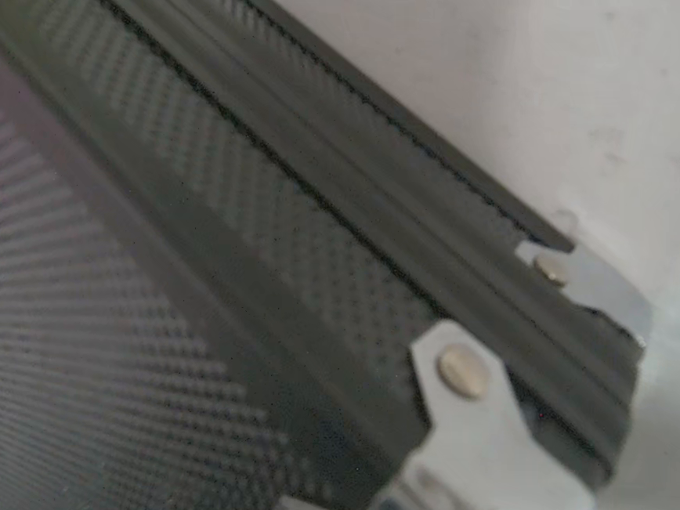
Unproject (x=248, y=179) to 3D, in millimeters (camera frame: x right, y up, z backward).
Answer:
(-12, 9, -66)

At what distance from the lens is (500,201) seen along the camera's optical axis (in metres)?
0.085

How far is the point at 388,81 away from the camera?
9.6 cm

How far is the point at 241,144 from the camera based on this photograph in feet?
0.226

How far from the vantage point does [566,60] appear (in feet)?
0.266

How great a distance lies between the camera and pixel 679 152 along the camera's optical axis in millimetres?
77

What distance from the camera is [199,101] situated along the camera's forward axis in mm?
70

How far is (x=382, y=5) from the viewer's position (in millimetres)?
92

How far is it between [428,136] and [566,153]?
21 millimetres

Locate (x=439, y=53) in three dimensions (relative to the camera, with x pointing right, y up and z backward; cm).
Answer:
(1.6, 3.1, -9.0)

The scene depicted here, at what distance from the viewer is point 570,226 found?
3.49 inches

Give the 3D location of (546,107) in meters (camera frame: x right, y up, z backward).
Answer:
(0.031, 0.021, -0.085)

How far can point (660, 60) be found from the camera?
75mm
